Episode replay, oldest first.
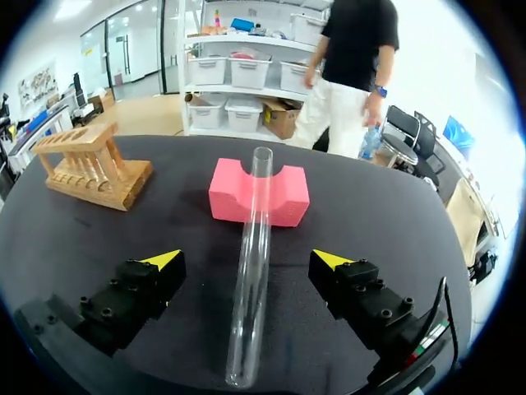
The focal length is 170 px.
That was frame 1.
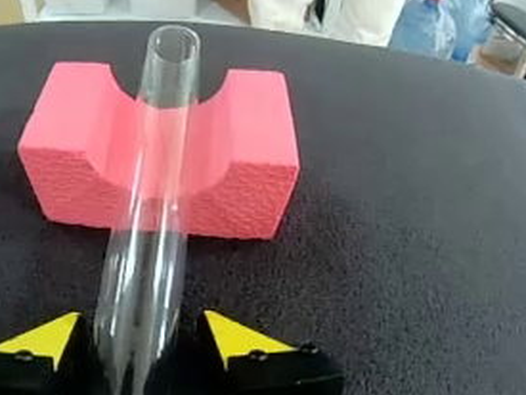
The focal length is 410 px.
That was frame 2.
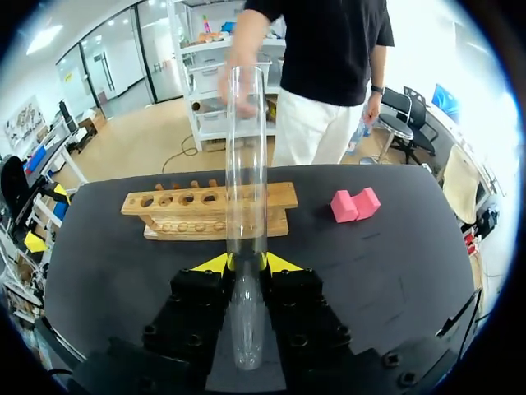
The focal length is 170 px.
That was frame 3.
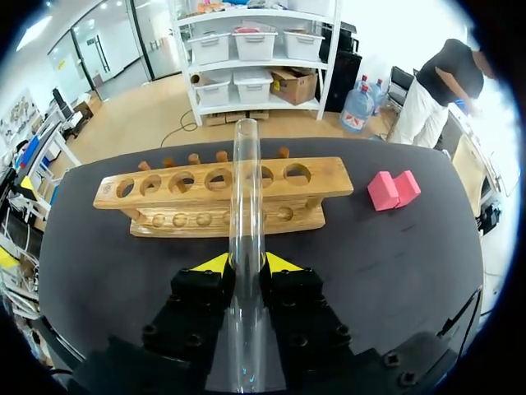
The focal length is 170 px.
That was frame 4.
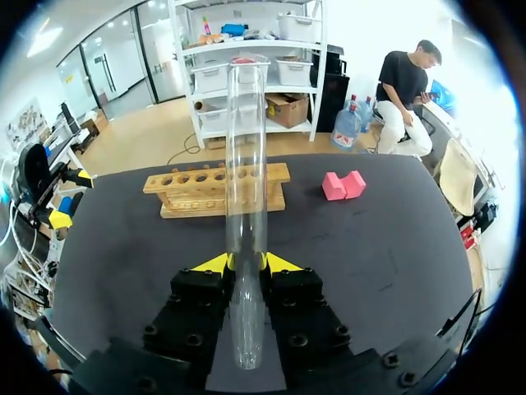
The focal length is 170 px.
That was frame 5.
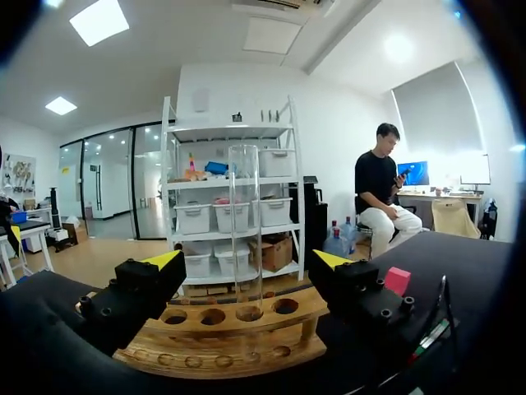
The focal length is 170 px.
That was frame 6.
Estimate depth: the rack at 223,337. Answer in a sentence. By my estimate, the rack at 223,337 is 3.6 inches from the camera.
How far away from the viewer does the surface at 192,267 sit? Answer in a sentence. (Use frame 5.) The depth of the surface at 192,267 is 10.0 inches.
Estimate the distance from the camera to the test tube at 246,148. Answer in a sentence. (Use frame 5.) Looking through the camera, the test tube at 246,148 is about 4.0 inches away.
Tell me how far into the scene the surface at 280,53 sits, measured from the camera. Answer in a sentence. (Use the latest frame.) Relative to the camera, the surface at 280,53 sits at a depth of 64.5 inches.
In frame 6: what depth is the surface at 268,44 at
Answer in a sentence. The scene depth at the surface at 268,44 is 58.0 inches.
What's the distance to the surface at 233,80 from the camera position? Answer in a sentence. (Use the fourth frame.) Measured from the camera, the surface at 233,80 is 50.0 inches away.
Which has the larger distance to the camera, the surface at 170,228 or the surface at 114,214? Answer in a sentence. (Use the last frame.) In terms of distance to the camera, between the surface at 170,228 and the surface at 114,214 the larger belongs to the surface at 114,214.
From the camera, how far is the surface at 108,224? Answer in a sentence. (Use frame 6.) The surface at 108,224 lies at roughly 114.8 inches from the camera.
